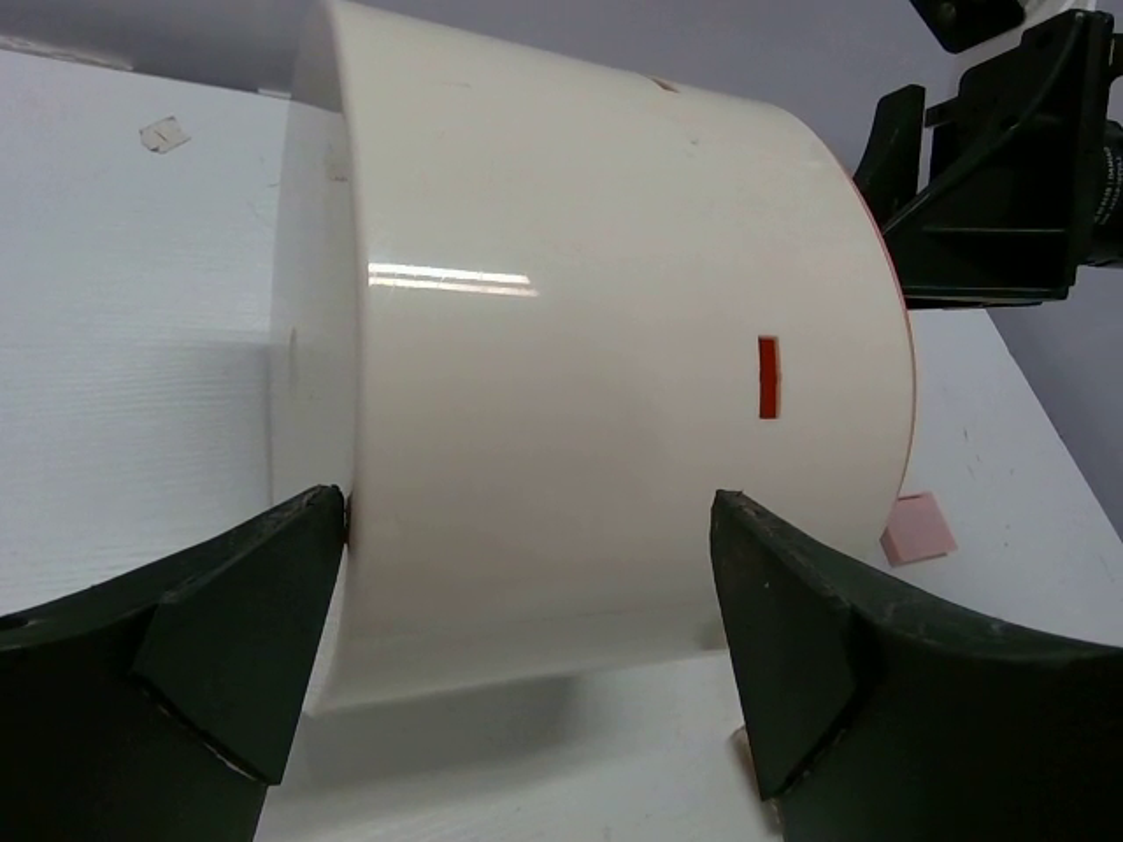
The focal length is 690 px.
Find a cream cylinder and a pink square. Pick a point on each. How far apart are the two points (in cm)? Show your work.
Cream cylinder: pixel (551, 262), depth ≈ 16.3 cm
Pink square: pixel (918, 535), depth ≈ 54.2 cm
Offset in the image plane ≈ 31.8 cm
Depth offset = 54.2 - 16.3 = 37.9 cm
Straight-line distance = √(offset in the image plane² + depth offset²) = √(31.8² + 37.9²) = 49.5 cm
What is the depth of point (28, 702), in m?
0.060
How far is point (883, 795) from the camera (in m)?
0.073
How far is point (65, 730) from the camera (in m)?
0.065
